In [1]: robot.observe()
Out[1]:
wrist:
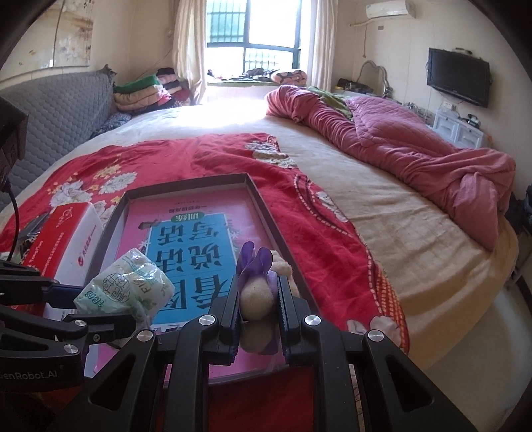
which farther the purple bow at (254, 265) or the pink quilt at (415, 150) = the pink quilt
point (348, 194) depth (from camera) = 371 millimeters
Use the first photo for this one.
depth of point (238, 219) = 294 millimeters
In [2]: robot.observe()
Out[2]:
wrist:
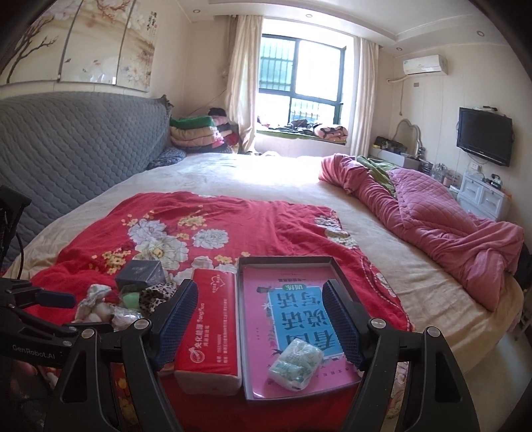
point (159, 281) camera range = 354 millimeters
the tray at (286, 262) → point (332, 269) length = 113 millimeters
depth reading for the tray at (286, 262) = 462 millimeters
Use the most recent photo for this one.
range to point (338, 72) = 2866 millimeters
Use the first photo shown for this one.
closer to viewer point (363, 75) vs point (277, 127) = point (277, 127)
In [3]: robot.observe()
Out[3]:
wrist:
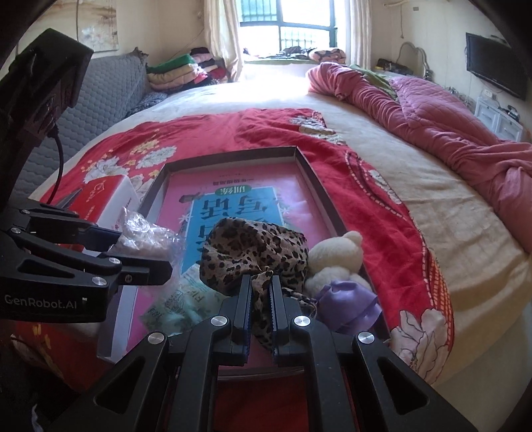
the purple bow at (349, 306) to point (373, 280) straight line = 76 millimeters
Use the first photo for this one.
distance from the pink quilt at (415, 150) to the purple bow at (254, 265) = 644 millimeters
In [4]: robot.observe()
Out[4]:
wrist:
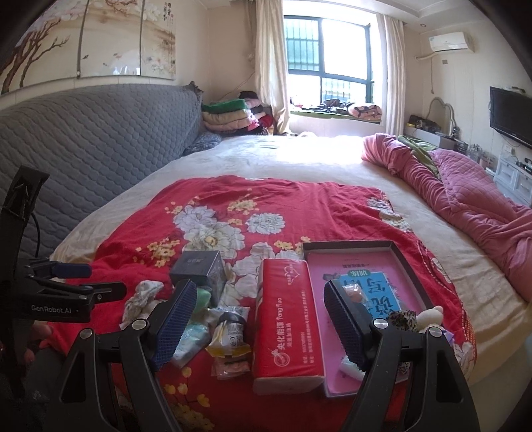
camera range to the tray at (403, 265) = 356 millimeters
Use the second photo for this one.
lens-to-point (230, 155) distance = 1754 millimeters
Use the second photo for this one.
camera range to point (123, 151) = 1020 millimeters
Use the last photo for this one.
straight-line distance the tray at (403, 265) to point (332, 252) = 165 millimeters
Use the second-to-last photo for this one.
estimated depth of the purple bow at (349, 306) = 109 millimeters
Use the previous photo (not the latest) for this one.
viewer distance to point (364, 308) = 104 millimeters
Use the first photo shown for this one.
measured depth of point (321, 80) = 2292 millimeters
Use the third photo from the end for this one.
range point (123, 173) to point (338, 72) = 3927 millimeters
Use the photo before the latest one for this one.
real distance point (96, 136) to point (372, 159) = 1341 millimeters
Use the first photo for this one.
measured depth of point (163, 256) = 232 millimeters
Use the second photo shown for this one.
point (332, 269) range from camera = 460 millimeters
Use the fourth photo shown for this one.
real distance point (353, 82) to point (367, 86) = 276 millimeters
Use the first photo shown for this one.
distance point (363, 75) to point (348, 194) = 3325 millimeters
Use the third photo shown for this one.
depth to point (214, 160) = 318 millimeters
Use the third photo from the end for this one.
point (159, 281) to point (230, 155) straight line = 1592 millimeters
